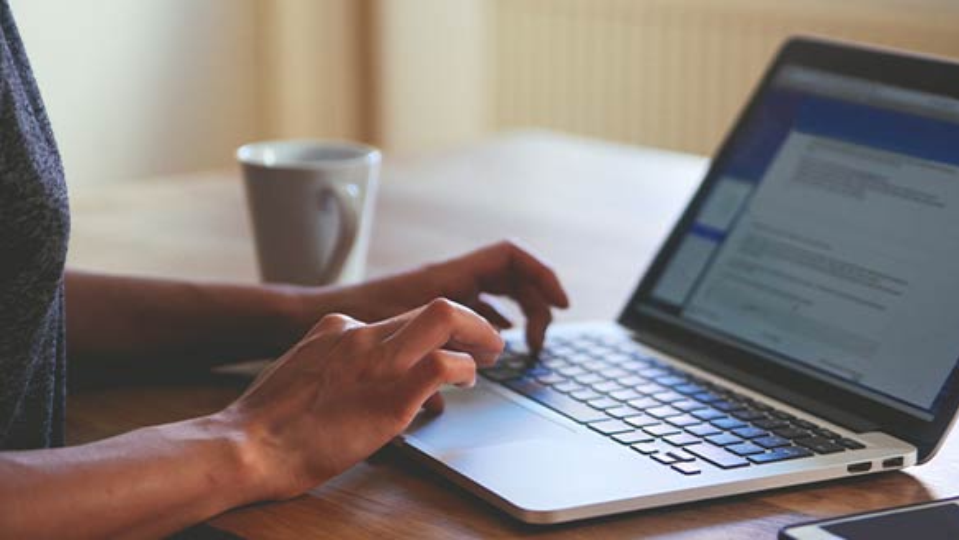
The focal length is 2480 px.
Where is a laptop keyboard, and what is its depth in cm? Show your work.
Location: (658, 407)
Opposite edges: (500, 358), (862, 446)
Size in the image = sqrt((862 - 500)^2 + (446 - 358)^2) = 373 px
Real size: about 19.1 cm
Depth = focal length * real size / size in the image = 2480 * 19.1 / 373 = 127.0 cm
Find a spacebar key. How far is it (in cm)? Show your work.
Location: (556, 400)
Opposite edges: (507, 382), (604, 418)
Size in the image = sqrt((604 - 507)^2 + (418 - 382)^2) = 103 px
Real size: about 5.4 cm
Depth = focal length * real size / size in the image = 2480 * 5.4 / 103 = 130.0 cm
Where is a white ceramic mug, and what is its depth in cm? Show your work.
Location: (310, 208)
Opposite edges: (300, 140), (321, 283)
Size in the image = sqrt((321 - 300)^2 + (283 - 140)^2) = 145 px
Real size: about 8.8 cm
Depth = focal length * real size / size in the image = 2480 * 8.8 / 145 = 150.5 cm
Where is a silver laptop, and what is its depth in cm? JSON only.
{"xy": [800, 290], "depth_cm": 135.2}
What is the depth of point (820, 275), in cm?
134.6
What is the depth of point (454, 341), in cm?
121.8
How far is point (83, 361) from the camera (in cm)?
137.2
